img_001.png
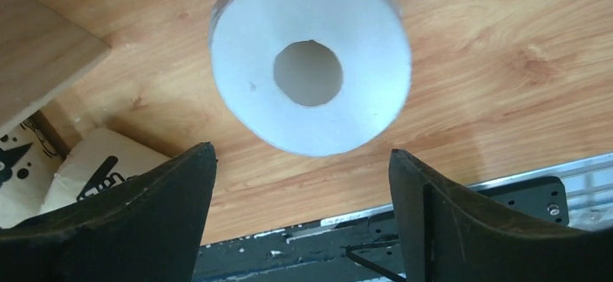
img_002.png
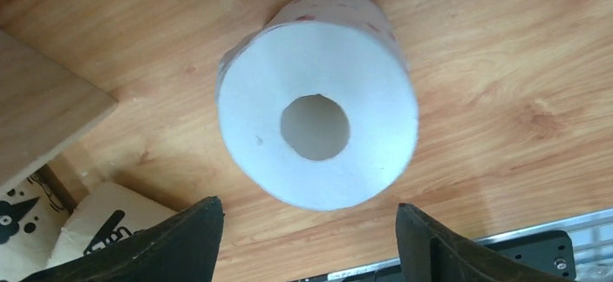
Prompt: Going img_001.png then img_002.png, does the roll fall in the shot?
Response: yes

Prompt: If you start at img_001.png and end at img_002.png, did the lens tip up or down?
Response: up

